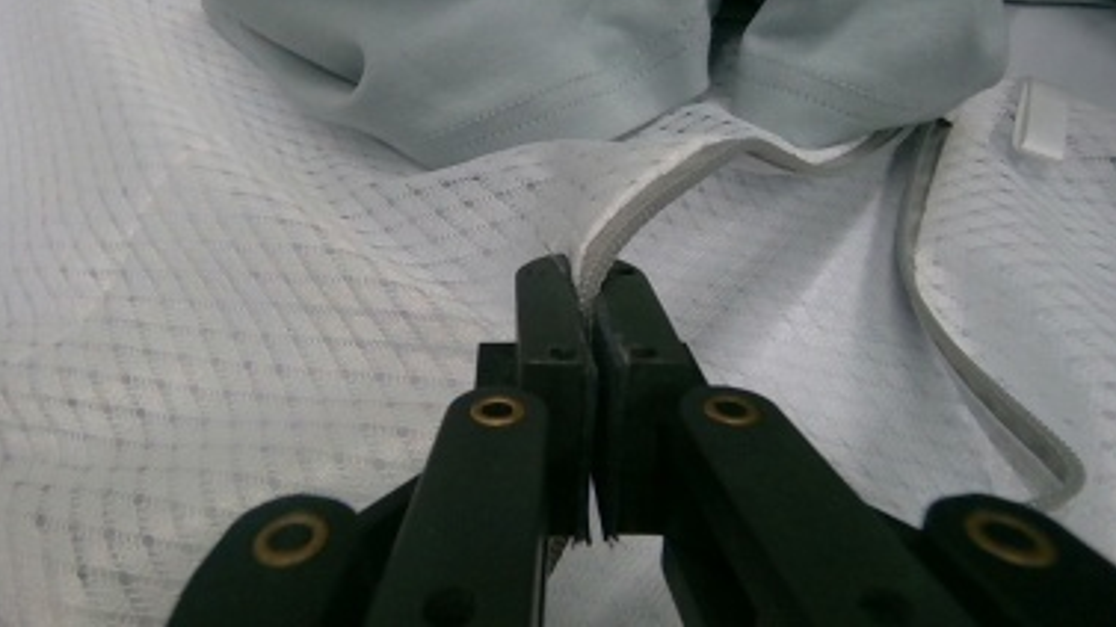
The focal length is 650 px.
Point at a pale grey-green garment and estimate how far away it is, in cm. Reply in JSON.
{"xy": [472, 36], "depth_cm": 15.6}
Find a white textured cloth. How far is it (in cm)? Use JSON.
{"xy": [193, 294], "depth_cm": 15.6}
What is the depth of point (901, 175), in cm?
17.9
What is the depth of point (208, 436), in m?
0.138
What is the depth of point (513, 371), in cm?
8.4
